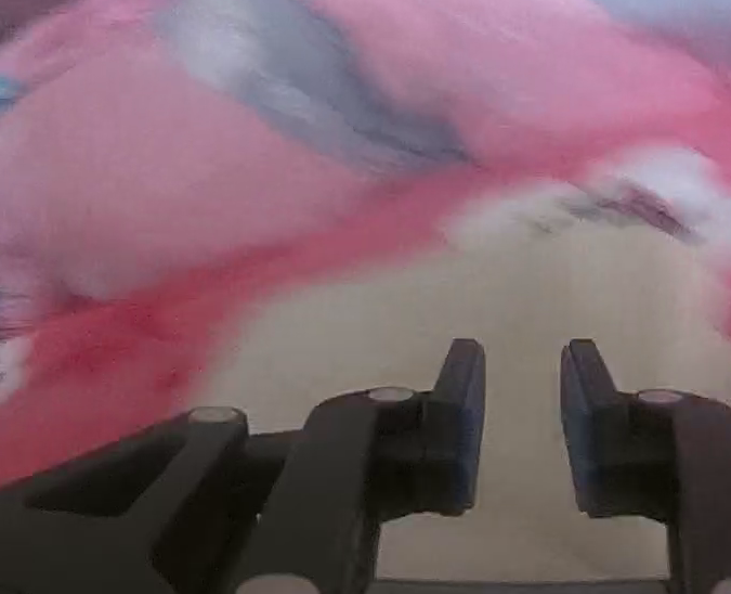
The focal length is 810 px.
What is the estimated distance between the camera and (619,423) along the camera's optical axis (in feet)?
0.318

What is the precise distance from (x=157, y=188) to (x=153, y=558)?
66.1 cm

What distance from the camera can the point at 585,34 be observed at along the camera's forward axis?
1.852ft

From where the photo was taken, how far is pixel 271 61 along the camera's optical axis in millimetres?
682

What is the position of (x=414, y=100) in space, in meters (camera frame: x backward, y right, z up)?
(-0.668, 0.039, 0.165)

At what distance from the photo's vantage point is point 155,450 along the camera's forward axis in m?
0.089

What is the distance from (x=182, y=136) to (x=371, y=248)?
0.688 feet

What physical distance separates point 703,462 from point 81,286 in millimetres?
751

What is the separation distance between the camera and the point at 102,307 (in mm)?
730

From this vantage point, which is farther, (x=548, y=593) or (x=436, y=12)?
(x=436, y=12)

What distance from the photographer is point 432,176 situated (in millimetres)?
723

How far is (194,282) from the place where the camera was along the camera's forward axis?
0.705 metres

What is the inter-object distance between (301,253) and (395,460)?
586 millimetres

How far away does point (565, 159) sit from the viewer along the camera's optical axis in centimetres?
62.5

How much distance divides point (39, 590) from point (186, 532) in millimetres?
18

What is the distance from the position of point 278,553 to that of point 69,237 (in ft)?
2.358

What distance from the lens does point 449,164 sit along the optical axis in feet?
2.368

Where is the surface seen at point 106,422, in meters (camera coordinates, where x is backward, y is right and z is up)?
(-0.531, -0.178, -0.088)

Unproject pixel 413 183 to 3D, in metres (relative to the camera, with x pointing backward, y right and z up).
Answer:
(-0.717, 0.042, 0.101)
